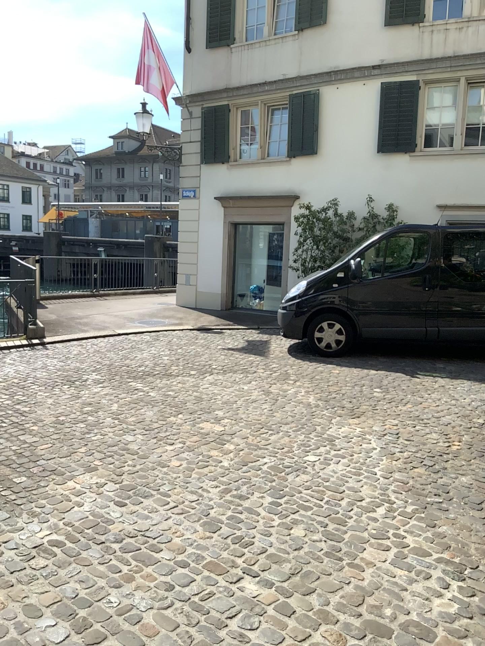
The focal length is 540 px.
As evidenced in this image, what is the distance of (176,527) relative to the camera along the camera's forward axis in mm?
2889

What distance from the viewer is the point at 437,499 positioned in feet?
10.8

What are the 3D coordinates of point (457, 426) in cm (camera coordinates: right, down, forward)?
(185, 91, 468)

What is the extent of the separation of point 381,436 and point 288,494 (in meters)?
1.36

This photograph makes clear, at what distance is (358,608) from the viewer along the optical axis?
226 cm

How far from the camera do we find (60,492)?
3273 millimetres

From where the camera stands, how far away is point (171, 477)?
353cm

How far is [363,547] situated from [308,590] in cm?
48

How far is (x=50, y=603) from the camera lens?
2262 millimetres

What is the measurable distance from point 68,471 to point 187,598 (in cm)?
155

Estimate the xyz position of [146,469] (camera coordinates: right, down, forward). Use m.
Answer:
(-0.65, 0.99, 3.63)

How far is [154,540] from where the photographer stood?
275cm

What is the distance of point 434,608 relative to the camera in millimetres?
2258

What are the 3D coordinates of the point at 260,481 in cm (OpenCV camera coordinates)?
(11, 103, 347)

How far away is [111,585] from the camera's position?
238cm
